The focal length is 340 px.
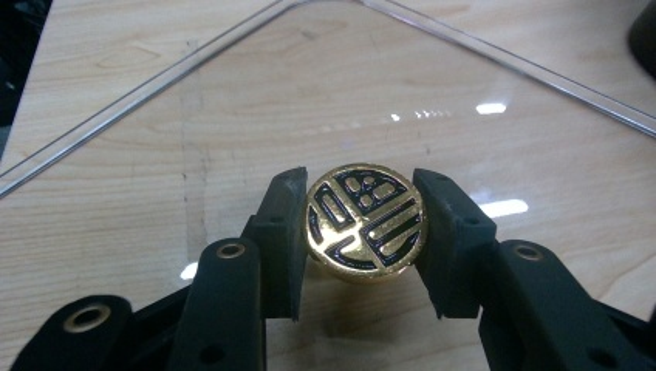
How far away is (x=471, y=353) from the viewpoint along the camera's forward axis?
10.0cm

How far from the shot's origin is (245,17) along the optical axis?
7.41 inches

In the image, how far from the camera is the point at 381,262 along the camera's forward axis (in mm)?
80

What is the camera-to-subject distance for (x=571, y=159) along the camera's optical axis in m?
0.135

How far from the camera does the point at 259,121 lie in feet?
0.487

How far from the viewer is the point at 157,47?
0.177 metres

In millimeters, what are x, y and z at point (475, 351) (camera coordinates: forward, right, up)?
(100, 44, -50)

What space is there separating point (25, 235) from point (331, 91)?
5.26 inches

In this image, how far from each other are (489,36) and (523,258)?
15.1cm

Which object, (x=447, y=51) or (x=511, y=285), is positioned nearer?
(x=511, y=285)

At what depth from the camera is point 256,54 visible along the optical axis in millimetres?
171

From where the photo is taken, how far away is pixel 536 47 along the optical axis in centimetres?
17.1

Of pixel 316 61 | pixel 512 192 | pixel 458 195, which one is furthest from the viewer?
pixel 316 61

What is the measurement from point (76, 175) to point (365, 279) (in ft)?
0.421

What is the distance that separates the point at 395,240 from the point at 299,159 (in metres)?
0.066

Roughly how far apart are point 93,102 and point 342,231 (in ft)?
0.476

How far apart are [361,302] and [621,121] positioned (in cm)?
13.8

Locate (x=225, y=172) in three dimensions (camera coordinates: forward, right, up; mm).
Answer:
(135, -41, 5)

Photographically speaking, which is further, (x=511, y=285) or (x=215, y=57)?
(x=215, y=57)

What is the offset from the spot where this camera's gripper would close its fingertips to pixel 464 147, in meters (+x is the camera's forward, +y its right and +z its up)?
(0.025, 0.047, 0.023)

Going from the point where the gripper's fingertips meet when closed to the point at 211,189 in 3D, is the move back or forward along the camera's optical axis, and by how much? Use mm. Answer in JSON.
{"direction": "forward", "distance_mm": 18}

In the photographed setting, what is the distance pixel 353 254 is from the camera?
0.081 m

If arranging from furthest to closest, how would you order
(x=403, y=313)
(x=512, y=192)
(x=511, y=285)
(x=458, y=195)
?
(x=512, y=192), (x=403, y=313), (x=458, y=195), (x=511, y=285)

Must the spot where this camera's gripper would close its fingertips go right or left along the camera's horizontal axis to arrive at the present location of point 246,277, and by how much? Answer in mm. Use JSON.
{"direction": "left", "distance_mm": 25}

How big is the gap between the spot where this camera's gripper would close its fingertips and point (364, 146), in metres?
0.036

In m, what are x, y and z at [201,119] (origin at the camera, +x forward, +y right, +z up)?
(0.150, -0.056, 0.030)
